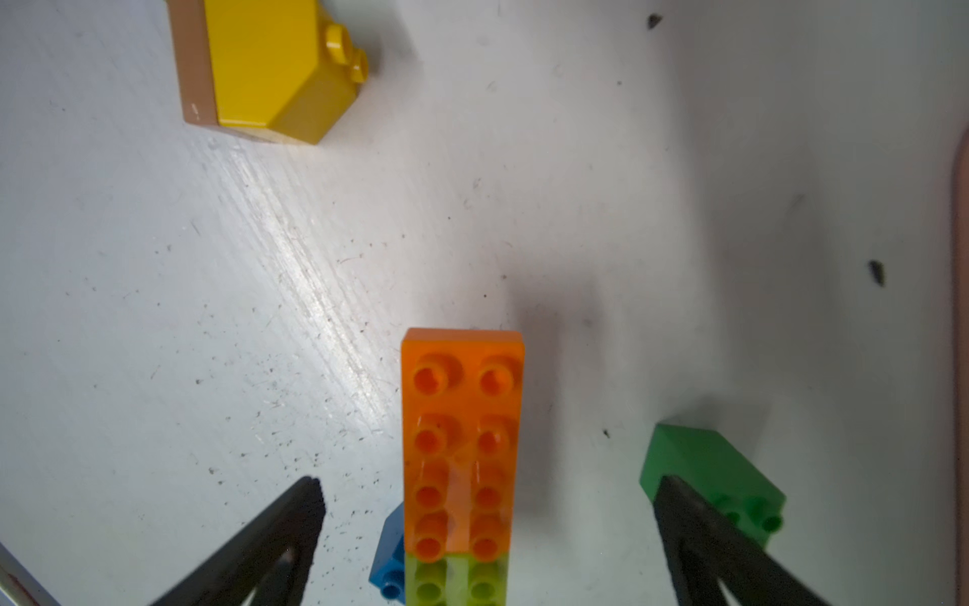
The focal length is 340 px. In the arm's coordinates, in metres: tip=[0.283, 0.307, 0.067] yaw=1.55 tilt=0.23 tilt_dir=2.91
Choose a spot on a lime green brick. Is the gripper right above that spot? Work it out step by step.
Lime green brick: pixel (456, 579)
Spot straight below the gripper: (487, 493)
Gap right in the picture: about -0.009 m
Gap up in the picture: about -0.032 m
Picture right, in the arm's axes = (cos(yaw), sin(yaw)) = (cos(1.55), sin(1.55)) = (0.021, 1.000)
Picture up, in the arm's axes = (-sin(yaw), cos(yaw)) = (-1.000, 0.021)
Move = gap right * picture right + gap up * picture up = -0.009 * (0.021, 1.000) + (-0.032) * (-1.000, 0.021) = (0.032, -0.010) m
New position = tip + move = (0.283, 0.307) + (0.032, -0.010) = (0.315, 0.297) m
Length of the move = sqrt(0.032^2 + (-0.010)^2) = 0.034 m
Lined up (within 0.02 m)? 0.034 >= 0.02, so no
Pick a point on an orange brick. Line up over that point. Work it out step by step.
Orange brick: pixel (461, 419)
Spot straight below the gripper: (487, 493)
Gap right in the picture: about -0.007 m
Gap up in the picture: about 0.021 m
Picture right, in the arm's axes = (cos(yaw), sin(yaw)) = (cos(1.55), sin(1.55)) = (0.021, 1.000)
Picture up, in the arm's axes = (-sin(yaw), cos(yaw)) = (-1.000, 0.021)
Move = gap right * picture right + gap up * picture up = -0.007 * (0.021, 1.000) + 0.021 * (-1.000, 0.021) = (-0.021, -0.007) m
New position = tip + move = (0.283, 0.307) + (-0.021, -0.007) = (0.262, 0.300) m
Length of the move = sqrt((-0.021)^2 + (-0.007)^2) = 0.022 m
Lined up to begin with (within 0.02 m)? 0.022 >= 0.02, so no
